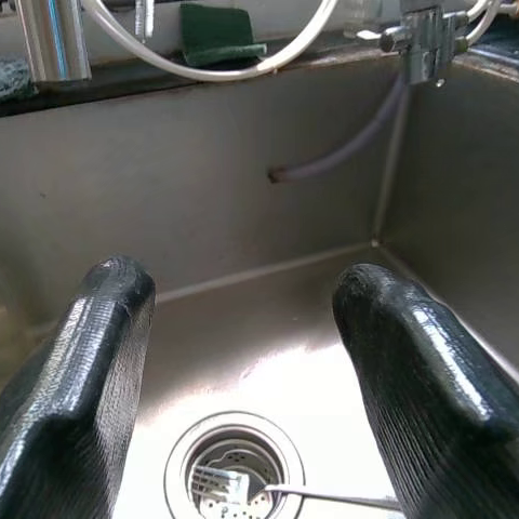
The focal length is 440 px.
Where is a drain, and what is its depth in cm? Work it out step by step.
Location: (240, 442)
Edges: (167, 465), (301, 465)
Size in pixels = 301 − 167 = 134 px
Real size ≈ 10.3 cm
Depth = focal length × real size / size in pixels = 440 × 10.3 / 134 = 33.8 cm
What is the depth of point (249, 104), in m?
0.378
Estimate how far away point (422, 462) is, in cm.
6.6
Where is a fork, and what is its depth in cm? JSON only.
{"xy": [216, 483], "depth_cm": 33.0}
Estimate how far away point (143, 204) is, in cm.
40.2
